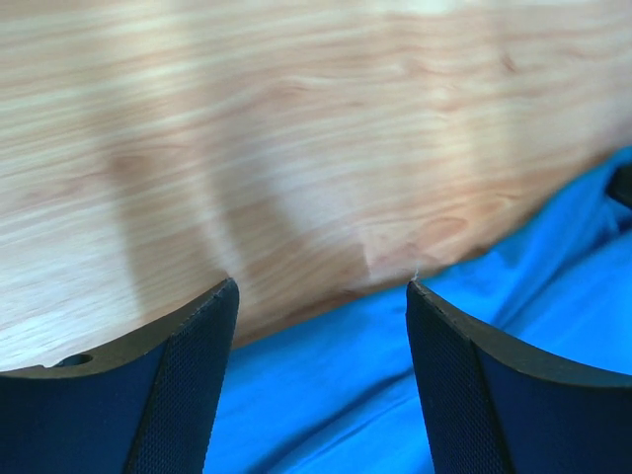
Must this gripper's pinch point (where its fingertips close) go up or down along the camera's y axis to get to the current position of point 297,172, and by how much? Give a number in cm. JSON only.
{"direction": "up", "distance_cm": 4.7}

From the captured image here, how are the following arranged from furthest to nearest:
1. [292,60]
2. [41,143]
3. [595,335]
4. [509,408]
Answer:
[595,335] → [292,60] → [41,143] → [509,408]

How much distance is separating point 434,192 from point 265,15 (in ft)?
0.33

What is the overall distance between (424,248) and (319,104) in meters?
0.08

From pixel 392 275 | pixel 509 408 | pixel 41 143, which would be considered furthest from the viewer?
pixel 392 275

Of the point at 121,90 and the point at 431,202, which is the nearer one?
the point at 121,90

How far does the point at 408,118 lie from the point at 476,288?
85mm

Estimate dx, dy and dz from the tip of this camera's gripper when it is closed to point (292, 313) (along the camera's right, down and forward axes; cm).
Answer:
(-1.1, 1.0, 1.3)

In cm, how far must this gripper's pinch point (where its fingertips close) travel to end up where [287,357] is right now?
3.3

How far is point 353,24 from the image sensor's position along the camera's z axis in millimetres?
152

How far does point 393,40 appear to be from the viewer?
159 mm

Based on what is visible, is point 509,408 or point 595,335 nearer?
point 509,408

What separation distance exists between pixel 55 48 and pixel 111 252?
67 mm

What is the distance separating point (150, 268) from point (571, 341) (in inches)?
8.54

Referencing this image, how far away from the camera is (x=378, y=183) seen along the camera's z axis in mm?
166

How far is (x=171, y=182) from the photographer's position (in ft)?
0.45

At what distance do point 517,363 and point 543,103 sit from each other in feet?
0.55

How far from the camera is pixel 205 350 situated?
11.0 cm

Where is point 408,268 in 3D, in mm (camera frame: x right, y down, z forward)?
(39, 13, 178)

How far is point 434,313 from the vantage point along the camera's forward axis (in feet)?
0.36

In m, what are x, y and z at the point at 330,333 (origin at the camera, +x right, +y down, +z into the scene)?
(0.003, 0.039, 0.163)

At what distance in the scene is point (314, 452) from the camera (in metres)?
0.16

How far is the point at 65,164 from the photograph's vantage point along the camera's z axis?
12.6 centimetres

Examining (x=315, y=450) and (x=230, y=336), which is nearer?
(x=230, y=336)

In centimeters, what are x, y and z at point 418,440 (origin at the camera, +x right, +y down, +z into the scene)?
(4.5, 9.6, 18.2)

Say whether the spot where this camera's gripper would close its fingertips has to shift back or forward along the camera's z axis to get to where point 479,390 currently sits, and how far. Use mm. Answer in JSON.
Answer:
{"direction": "back", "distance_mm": 70}

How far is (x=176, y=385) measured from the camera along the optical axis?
0.09m
